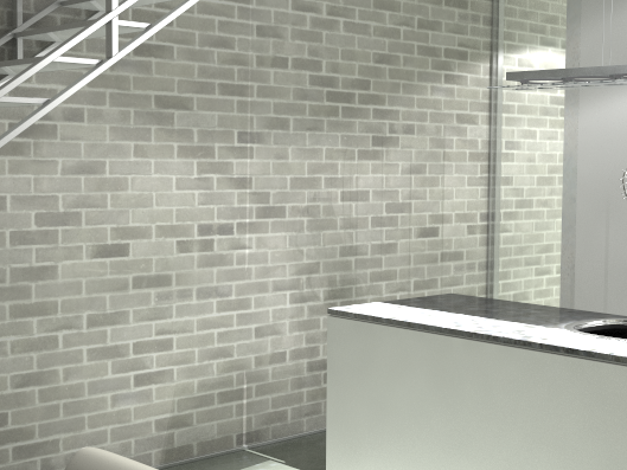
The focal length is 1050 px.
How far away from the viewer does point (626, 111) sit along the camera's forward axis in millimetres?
5903

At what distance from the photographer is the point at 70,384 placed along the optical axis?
5.41 metres

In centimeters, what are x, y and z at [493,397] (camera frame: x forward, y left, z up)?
(430, -74, -67)

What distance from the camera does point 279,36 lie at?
20.2 feet

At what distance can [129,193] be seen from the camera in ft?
18.3

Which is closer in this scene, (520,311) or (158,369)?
(520,311)

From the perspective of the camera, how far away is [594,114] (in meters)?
6.07

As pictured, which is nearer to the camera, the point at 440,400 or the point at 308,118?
the point at 440,400

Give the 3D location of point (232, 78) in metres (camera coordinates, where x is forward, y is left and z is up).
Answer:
(5.96, 0.45, 0.88)

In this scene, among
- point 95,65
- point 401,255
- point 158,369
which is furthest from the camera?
point 401,255

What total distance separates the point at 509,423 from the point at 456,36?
143 inches

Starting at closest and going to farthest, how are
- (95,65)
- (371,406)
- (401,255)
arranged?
1. (95,65)
2. (371,406)
3. (401,255)

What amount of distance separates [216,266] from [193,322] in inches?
13.3

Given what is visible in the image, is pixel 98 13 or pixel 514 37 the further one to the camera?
pixel 514 37

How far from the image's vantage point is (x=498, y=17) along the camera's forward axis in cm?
738

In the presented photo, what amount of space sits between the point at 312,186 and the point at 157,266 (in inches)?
46.5

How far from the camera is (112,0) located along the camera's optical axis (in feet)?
14.4

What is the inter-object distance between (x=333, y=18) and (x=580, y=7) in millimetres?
1482

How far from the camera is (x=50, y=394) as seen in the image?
5.33 meters

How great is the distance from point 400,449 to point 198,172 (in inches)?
79.1

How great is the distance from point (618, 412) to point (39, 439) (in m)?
2.91

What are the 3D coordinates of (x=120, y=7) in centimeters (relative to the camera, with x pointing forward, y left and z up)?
(442, 80, 95)

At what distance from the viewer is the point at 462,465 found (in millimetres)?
4439
